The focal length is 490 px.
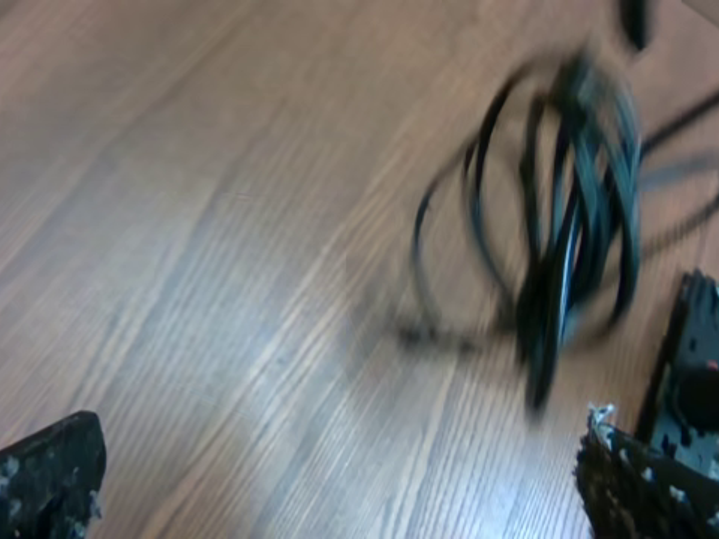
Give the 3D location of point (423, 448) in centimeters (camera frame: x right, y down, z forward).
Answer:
(5.8, 16.3, 44.4)

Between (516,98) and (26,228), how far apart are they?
0.530 m

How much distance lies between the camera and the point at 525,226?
1.760ft

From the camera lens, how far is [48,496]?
0.078 m

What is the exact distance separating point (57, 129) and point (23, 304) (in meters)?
0.163

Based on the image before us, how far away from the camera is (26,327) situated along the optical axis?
38.6 centimetres

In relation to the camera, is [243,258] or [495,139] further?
[495,139]

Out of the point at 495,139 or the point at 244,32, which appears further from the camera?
the point at 495,139

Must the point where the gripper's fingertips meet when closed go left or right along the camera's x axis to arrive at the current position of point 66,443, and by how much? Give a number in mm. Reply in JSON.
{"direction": "left", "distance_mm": 47}

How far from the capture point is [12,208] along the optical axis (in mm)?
407

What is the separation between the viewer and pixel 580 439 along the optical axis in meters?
0.486

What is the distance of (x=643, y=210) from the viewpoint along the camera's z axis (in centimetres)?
58.6

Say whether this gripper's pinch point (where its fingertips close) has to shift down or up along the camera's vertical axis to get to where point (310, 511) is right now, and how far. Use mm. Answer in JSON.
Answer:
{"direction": "down", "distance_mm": 169}

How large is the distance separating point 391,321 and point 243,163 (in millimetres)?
209

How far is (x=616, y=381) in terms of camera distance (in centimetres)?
51.4

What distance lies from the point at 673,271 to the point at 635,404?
0.558ft

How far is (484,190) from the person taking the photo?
53.4 centimetres

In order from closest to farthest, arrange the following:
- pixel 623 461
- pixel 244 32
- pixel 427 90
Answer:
pixel 623 461 < pixel 244 32 < pixel 427 90

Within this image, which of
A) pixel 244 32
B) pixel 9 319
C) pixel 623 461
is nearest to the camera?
pixel 623 461

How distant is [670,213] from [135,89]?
0.617 metres

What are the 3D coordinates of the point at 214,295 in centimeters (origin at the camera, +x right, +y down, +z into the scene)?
(-12.9, 2.3, 43.1)

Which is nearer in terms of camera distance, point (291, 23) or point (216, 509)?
point (216, 509)

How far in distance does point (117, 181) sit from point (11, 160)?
8.9cm

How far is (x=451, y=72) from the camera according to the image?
1.861 ft

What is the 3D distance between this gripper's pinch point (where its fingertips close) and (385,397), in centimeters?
36.2

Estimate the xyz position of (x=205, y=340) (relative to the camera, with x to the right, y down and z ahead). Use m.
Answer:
(-0.133, 0.062, 0.419)

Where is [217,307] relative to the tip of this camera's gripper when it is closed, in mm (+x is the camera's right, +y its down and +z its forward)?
(-122, 0, 334)
